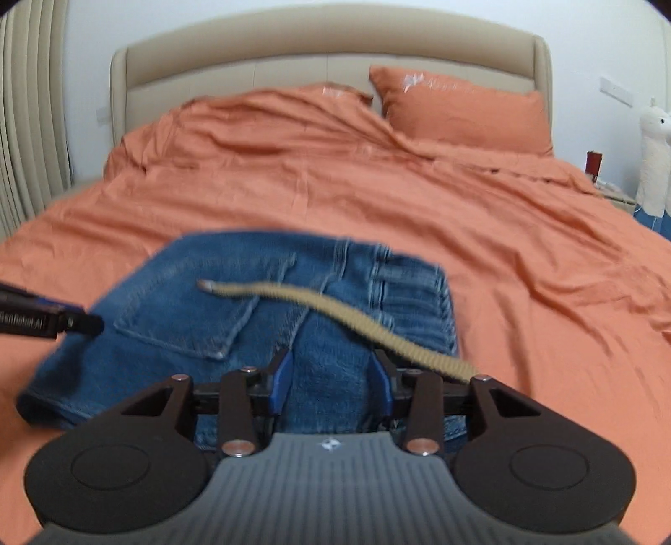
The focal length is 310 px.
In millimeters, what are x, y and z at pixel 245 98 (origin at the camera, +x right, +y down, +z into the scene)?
(-252, -543, 791)

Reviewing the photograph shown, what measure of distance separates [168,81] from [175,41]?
0.19 m

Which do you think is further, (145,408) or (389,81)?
(389,81)

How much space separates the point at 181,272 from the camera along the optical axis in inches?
10.79

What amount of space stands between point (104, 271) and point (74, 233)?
19.2 centimetres

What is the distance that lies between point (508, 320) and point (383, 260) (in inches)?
5.06

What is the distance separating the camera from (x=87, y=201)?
1.938ft

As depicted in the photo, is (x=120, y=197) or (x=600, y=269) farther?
(x=120, y=197)

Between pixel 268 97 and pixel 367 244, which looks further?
pixel 268 97

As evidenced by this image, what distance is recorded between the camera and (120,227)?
1.406ft

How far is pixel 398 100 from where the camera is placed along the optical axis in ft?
2.89

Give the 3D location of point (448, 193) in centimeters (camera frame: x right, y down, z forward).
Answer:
(21.5, -16.3, 53.1)

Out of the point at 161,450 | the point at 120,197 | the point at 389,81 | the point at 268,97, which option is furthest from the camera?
the point at 389,81

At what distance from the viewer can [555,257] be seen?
32.3 cm

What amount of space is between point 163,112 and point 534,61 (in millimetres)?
1585

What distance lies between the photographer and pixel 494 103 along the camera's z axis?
2.694 feet

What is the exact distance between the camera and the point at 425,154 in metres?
0.72

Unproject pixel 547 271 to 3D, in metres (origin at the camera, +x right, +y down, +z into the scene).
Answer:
(0.250, -0.012, 0.301)

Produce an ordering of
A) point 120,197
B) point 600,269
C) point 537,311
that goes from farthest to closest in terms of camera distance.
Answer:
point 120,197, point 600,269, point 537,311

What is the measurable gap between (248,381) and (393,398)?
0.04 meters

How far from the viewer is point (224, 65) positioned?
96.8 centimetres

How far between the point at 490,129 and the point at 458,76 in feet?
1.12

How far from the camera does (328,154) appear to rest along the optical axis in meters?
0.71
